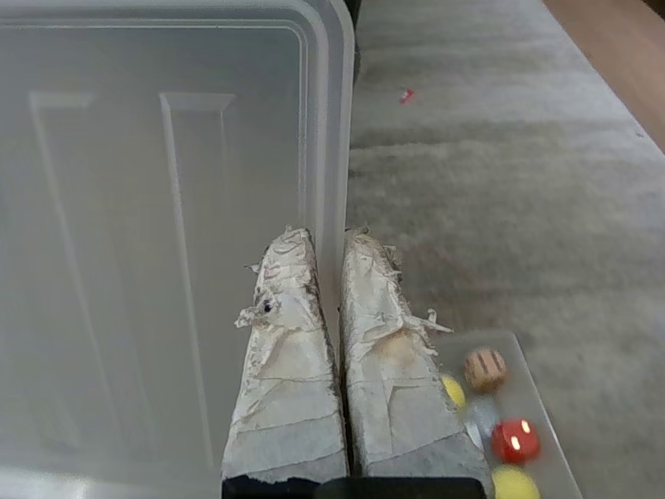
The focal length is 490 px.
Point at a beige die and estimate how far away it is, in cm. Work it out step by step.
Location: (485, 369)
Endpoints: (481, 347), (489, 392)
Size in pixels = sqrt((489 - 481)^2 + (392 - 347)^2) = 46 px
True size: about 6.6 cm
Distance = focal length * true size / size in pixels = 490 * 6.6 / 46 = 70.3 cm
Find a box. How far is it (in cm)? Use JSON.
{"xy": [555, 461], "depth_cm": 63.0}
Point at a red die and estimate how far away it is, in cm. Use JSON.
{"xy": [515, 441], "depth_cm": 65.5}
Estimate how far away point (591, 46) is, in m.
1.359
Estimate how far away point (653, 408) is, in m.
0.732
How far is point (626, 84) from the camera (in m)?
1.242
